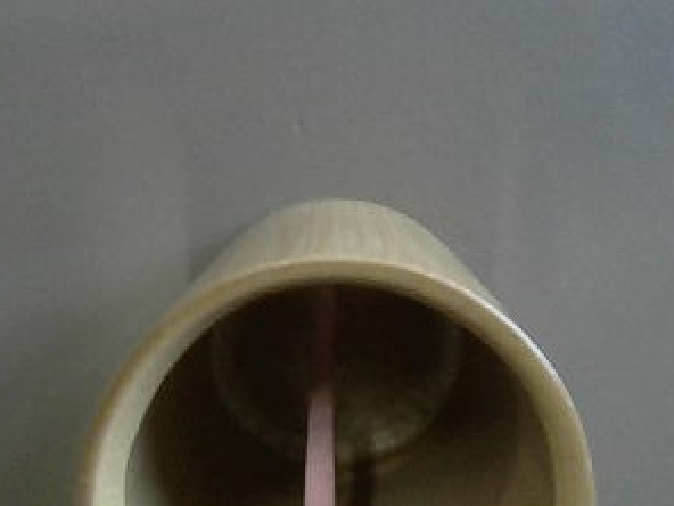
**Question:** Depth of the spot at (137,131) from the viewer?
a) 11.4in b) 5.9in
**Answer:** a)

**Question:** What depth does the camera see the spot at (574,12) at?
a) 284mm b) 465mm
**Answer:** a)

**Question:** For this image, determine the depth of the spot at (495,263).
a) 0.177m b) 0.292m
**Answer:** b)

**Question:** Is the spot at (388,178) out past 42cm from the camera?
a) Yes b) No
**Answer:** b)

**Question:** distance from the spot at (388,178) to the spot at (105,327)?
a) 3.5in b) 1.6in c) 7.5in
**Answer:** a)

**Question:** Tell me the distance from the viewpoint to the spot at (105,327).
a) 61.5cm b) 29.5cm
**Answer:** b)

